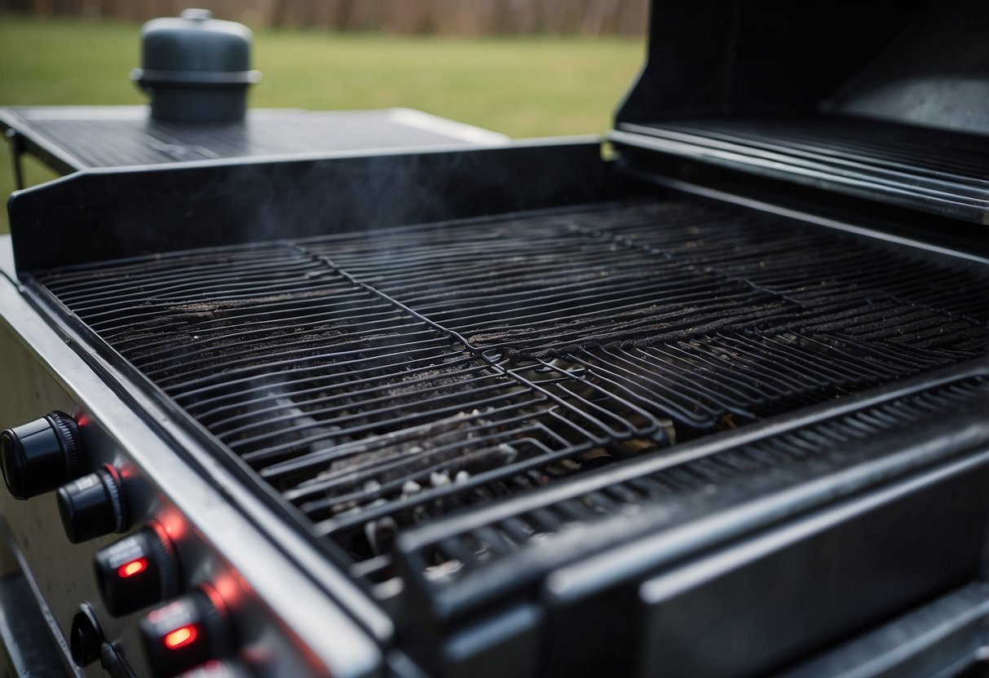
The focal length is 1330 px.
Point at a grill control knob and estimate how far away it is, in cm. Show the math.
Position in the image: (138, 571)
Edges: (103, 603), (170, 539)
Size in the image = sqrt((170 - 103)**2 + (603 - 539)**2) = 93 px
Real size ~ 5.0 cm
Depth = focal length * real size / size in the image = 1330 * 5.0 / 93 = 71.5 cm
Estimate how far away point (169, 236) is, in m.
1.041
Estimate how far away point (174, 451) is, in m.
0.762
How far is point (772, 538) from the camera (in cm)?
69.3
